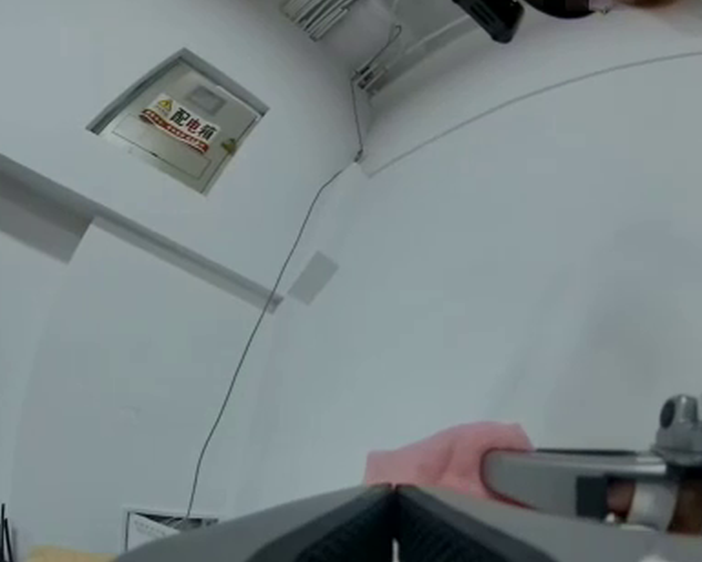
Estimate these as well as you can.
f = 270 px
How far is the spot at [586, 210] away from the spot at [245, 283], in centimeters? approx. 97.9 centimetres
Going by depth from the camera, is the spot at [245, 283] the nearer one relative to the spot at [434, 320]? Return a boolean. false
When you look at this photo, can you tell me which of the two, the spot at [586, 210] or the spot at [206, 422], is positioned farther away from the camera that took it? the spot at [206, 422]
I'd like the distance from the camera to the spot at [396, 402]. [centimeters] approx. 54.8 centimetres
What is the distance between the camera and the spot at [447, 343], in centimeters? approx. 53.6 centimetres
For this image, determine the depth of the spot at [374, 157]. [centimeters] approx. 129.4 centimetres
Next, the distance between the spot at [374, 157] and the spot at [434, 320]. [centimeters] approx. 97.2 centimetres
